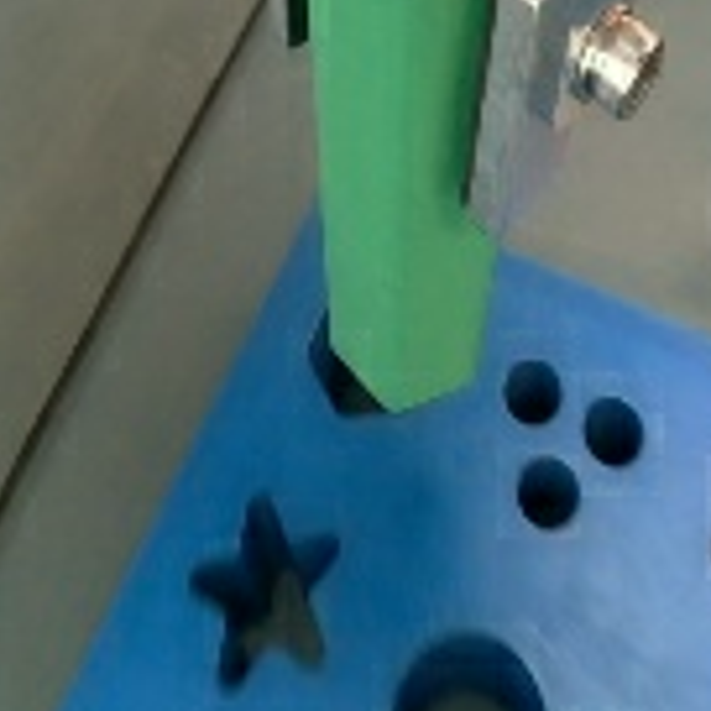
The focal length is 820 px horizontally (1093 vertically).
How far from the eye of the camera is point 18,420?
1.086 ft

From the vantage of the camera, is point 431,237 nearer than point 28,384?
Yes

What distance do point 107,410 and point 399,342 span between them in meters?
0.196

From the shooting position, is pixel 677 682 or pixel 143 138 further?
pixel 143 138

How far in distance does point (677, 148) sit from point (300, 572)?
226mm

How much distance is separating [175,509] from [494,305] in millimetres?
118

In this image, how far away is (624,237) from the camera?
35.0cm

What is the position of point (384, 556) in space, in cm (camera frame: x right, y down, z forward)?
(0.9, 4.5, 25.3)

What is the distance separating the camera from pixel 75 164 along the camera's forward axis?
0.351 metres

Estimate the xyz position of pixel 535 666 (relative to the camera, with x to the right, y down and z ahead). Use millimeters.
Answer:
(50, 65, 235)

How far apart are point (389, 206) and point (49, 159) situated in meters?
0.239

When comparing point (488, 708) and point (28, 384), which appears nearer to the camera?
point (488, 708)

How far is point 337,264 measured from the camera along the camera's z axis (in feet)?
0.603

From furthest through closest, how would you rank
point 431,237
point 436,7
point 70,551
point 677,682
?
point 70,551, point 677,682, point 431,237, point 436,7

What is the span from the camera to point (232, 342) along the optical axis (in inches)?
13.71

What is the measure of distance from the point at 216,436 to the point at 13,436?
0.346ft

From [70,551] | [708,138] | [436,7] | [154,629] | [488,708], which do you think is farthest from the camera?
[708,138]

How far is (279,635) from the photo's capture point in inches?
11.71

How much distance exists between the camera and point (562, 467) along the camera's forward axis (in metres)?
0.261

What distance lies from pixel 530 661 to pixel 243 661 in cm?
9.6

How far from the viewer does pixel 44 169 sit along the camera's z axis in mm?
341

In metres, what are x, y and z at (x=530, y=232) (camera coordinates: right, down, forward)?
(0.076, -0.041, 0.356)

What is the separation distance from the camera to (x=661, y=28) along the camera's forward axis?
39.7 cm
